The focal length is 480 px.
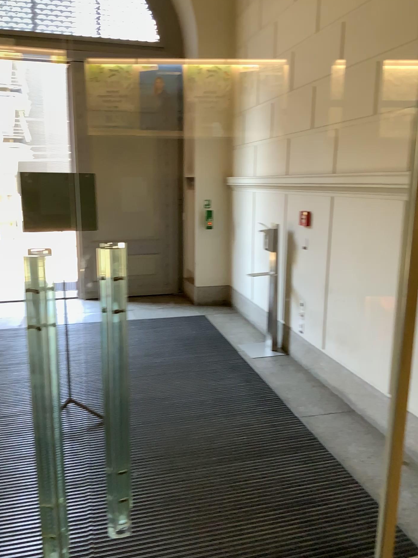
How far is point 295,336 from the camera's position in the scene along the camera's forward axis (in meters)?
4.60

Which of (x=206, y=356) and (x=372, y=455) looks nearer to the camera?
(x=372, y=455)

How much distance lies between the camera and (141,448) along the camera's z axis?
3.19 meters

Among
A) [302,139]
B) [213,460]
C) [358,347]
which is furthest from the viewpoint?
[302,139]

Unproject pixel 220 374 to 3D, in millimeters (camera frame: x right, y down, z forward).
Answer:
(101, 888, 4423)

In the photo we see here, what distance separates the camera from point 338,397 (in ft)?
12.7

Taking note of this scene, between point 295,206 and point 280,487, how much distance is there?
2540 millimetres

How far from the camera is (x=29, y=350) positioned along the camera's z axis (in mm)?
1599

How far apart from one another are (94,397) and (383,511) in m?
2.53

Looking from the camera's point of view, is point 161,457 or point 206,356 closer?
point 161,457

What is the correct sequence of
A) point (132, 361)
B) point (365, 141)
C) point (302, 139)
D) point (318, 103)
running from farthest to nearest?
point (132, 361), point (302, 139), point (318, 103), point (365, 141)

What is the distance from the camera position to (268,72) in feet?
16.0

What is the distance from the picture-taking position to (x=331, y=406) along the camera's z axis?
12.5ft

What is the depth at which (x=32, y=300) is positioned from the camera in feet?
5.14

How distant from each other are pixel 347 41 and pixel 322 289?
76.4 inches

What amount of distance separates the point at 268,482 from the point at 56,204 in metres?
2.26

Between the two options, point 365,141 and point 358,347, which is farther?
point 358,347

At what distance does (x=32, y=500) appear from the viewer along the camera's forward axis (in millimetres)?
2709

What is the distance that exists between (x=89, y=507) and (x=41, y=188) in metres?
2.02

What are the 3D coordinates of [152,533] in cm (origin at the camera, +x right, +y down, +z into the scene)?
(-29, 130, 245)

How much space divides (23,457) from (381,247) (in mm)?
2743

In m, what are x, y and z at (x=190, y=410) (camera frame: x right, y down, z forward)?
(-0.14, 1.03, 3.72)

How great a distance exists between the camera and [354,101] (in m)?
3.47
